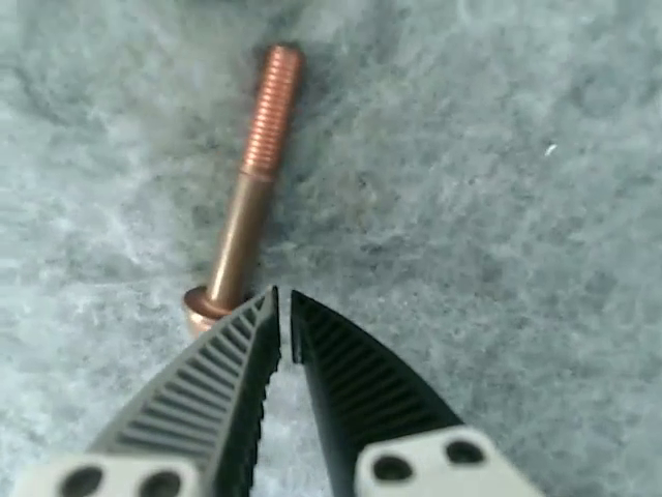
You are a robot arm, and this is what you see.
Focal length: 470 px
Q1. I want to know how far the bolt at column 249, row 198 is from the camera. Answer in cm. Tell me briefly.
A1. 12.4 cm.

Q2. Depth to the point at column 203, row 174, please. Answer in cm. Answer in a sentence.
A2. It's roughly 12.7 cm from the lens.

Q3. What's the 3D distance the bolt at column 249, row 198 to the point at column 383, row 104 in cm? Tell me briefly.
A3. Just about 4.2 cm.

Q4. Quick check: how far is the point at column 161, row 136 from the point at column 116, row 159 in cm? Tell me briefly.
A4. Roughly 1.5 cm in a straight line.

Q5. The point at column 581, row 445 further away than the point at column 299, row 63? (yes/no)
A5. yes

Q6. For this image, is the point at column 116, row 159 less than 9.7 cm away from the camera? (yes/no)
A6. no

Q7. Give me the depth of the point at column 383, row 104. Answer in cm. Tell me briefly.
A7. Somewhere near 11.7 cm.

Q8. Where along the depth axis is the point at column 161, row 136, counting from the camera in cm? Answer in a sentence.
A8. Its depth is about 12.4 cm.

